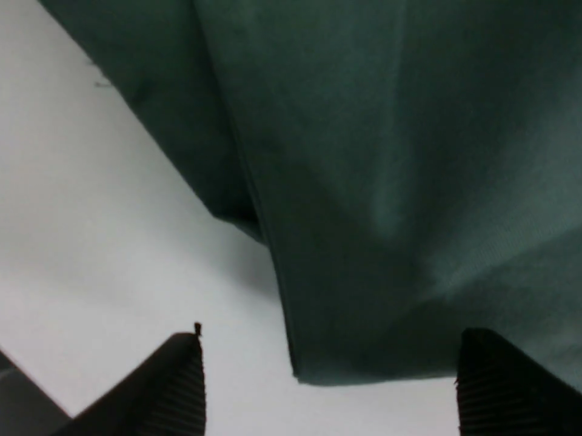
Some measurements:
For this image, determine the depth of the point at column 261, row 125.
Options: 920 mm | 259 mm | 137 mm | 488 mm
=> 137 mm
Determine whether the point at column 239, row 56 is located at a distance greater than 77 mm from the camera.
Options: Yes | No
=> Yes
Depth reading at the point at column 556, row 326?
Options: 78 mm | 139 mm | 43 mm | 250 mm
=> 139 mm
Measure the straight-line distance from the point at column 479, row 251 to the point at column 416, row 357.
Options: 33 mm | 17 mm | 12 mm | 23 mm
=> 33 mm
What's the depth to the point at column 543, row 87?
Options: 189 mm | 130 mm
=> 130 mm
Compute the depth of the point at column 479, row 251 in camera coordinates.
Options: 135 mm | 221 mm
=> 135 mm
What's the range from the camera to the point at column 416, row 357?
Options: 235 mm | 381 mm | 145 mm | 89 mm
=> 145 mm
